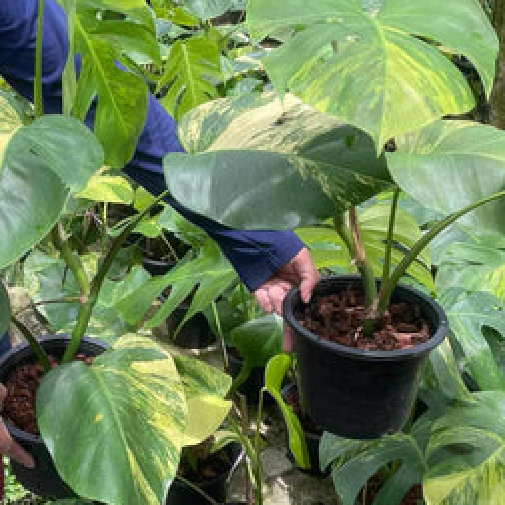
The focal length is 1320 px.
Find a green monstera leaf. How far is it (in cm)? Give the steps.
Position in the image: (371, 49)
Edge pixels: (249, 25), (493, 73)
Span in pixels = √((493 - 249)² + (73 - 25)²) = 249 px
Real span ≈ 25.5 cm
Depth = focal length × real span / span in pixels = 1320 × 25.5 / 249 = 135.2 cm
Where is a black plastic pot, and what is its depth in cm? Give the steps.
Position in the image: (359, 371)
Edge pixels: (301, 401), (447, 323)
Span in pixels = √((447 - 301)² + (401 - 323)²) = 166 px
Real span ≈ 20.3 cm
Depth = focal length × real span / span in pixels = 1320 × 20.3 / 166 = 161.4 cm
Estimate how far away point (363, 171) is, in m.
1.48
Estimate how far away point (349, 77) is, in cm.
132.2
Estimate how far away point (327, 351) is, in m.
1.58
